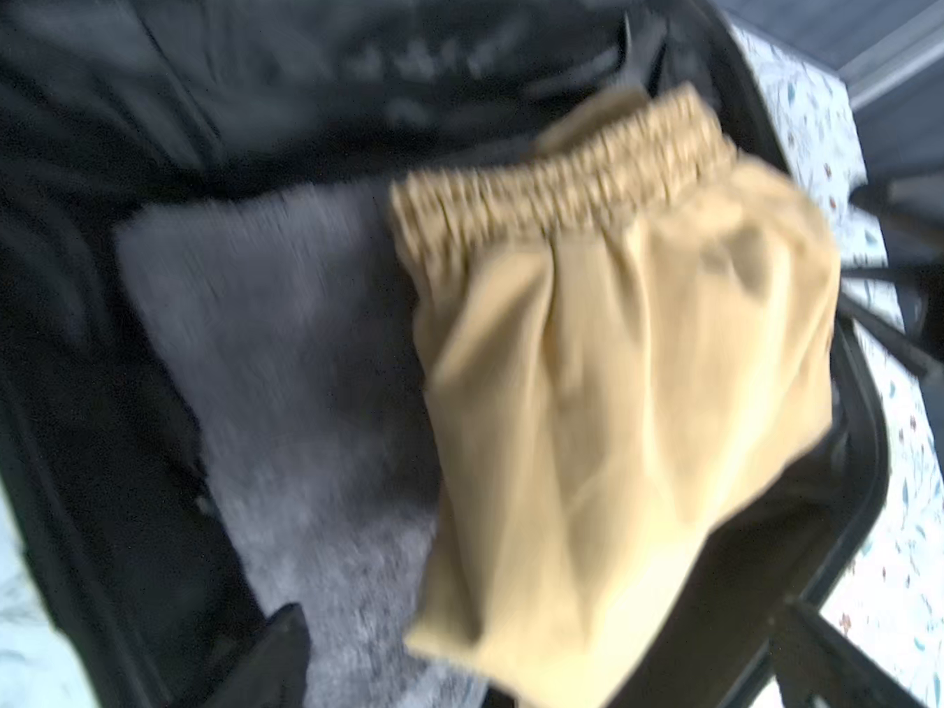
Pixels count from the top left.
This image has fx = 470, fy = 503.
**Question:** Which is closest to the pincers, the tan garment at column 625, row 272 or the grey cloth at column 271, row 290? Reply in plain English.
**Answer:** Closest is the tan garment.

